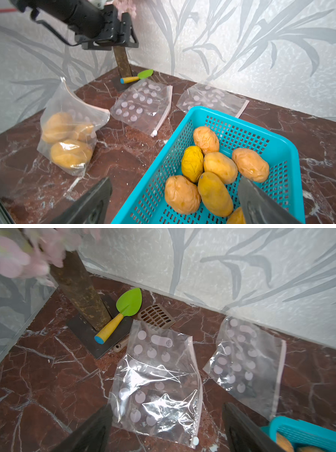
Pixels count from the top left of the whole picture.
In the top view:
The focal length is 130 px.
Q1. How far to the left or right of where the gripper is pointing is the teal basket near <173, 137>?
A1. Left 3 millimeters

Q2. Is the teal basket near <173, 137> beyond where the jaws end up after a 100 millimeters advance along their pointing direction?
A2. Yes

